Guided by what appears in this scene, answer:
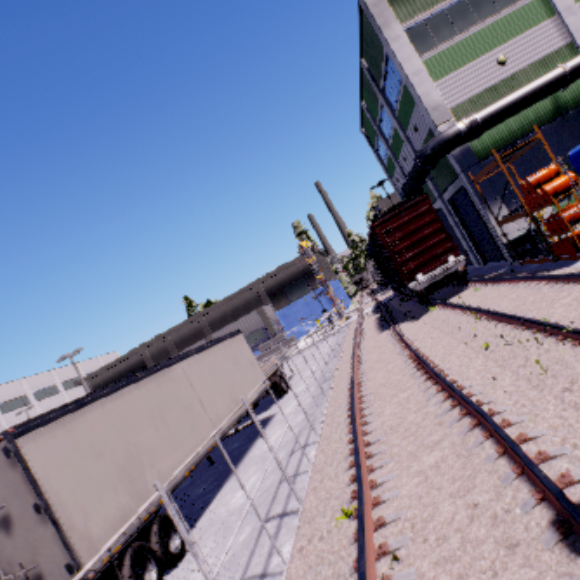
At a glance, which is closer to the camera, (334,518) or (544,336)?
(334,518)

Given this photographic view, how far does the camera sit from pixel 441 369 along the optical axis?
1281cm

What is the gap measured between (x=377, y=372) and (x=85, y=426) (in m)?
8.89

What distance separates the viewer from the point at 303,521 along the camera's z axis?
917cm

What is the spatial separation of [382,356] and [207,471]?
7.55 metres

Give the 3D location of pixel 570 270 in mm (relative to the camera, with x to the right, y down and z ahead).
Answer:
(8557, -614, 15839)

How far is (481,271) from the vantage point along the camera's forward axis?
3017cm

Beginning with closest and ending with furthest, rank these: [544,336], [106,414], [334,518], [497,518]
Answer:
[497,518], [334,518], [544,336], [106,414]

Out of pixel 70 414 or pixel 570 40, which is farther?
pixel 570 40

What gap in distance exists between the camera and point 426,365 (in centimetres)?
1329

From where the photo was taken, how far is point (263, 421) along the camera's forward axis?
25.2 m

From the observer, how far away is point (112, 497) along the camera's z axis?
11.5m

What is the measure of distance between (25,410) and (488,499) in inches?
3318

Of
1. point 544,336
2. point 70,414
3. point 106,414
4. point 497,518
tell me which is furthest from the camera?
point 106,414

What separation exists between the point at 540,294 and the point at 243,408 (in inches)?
433

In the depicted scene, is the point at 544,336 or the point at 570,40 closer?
the point at 544,336

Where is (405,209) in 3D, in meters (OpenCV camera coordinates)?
(5.68, -3.93, 26.07)

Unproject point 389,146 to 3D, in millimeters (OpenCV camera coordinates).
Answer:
(7871, -11111, 41603)

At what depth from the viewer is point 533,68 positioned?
25138 millimetres

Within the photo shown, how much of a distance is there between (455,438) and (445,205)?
27.2m

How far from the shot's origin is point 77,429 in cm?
1160

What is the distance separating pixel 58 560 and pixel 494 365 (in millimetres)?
8527

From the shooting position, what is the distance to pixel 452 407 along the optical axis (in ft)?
31.7
